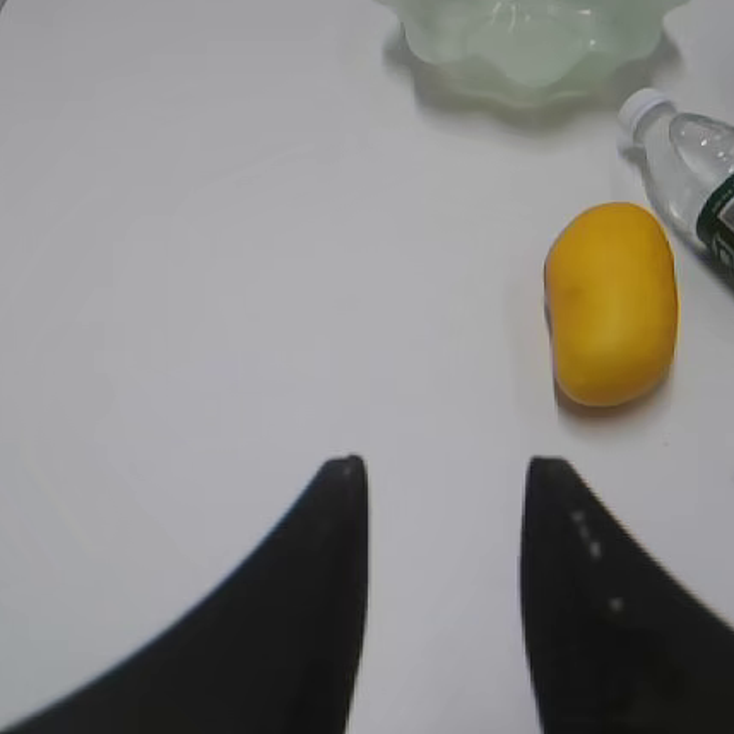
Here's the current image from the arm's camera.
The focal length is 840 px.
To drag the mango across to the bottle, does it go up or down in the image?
up

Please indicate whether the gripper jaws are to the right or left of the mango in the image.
left

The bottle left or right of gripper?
right

